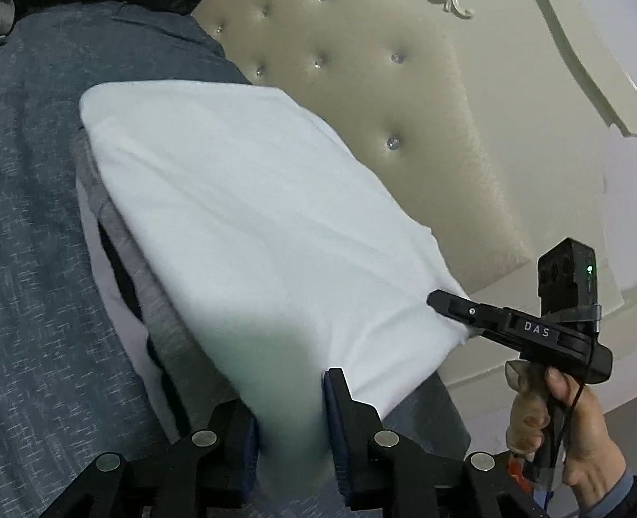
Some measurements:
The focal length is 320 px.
depth of the cream tufted headboard at (343, 69)
I need it in cm.
Answer:
About 45.1 cm
depth of point (38, 203)
I need it in cm.
Answer:
About 22.9 cm
depth of point (298, 58)
I need it in cm.
Answer:
About 48.7 cm
depth of point (88, 410)
I need it in cm.
Answer:
About 17.3 cm
